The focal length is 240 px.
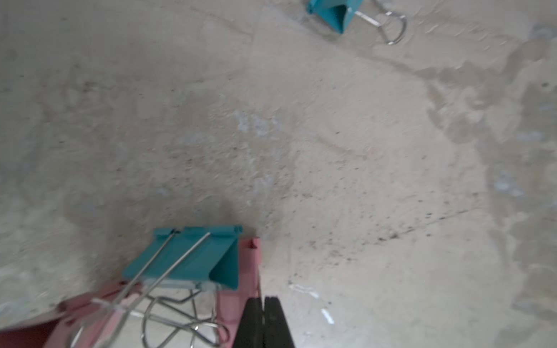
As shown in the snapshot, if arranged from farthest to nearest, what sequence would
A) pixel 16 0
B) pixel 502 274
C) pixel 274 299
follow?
pixel 502 274, pixel 16 0, pixel 274 299

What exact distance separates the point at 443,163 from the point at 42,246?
0.714 feet

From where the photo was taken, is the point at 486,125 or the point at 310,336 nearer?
the point at 310,336

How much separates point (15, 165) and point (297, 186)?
0.14 m

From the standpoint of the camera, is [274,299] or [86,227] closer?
[274,299]

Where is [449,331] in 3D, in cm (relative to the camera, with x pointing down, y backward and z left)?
(8.4, -14.3, -9.7)

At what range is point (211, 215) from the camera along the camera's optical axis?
124 millimetres

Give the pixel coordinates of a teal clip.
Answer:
[189,258]

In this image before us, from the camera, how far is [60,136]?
0.11m

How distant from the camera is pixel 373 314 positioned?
0.14m

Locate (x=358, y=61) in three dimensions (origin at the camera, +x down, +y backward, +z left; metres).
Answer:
(-0.060, -0.140, -0.045)

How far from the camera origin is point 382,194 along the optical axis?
0.14m

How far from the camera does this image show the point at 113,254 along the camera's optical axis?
0.381 ft

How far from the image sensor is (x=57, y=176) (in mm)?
113

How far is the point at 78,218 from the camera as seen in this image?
0.11 m

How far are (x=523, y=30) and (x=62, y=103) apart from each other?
269 millimetres

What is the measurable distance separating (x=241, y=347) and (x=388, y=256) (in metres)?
0.10

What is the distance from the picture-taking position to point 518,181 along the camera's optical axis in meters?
0.15
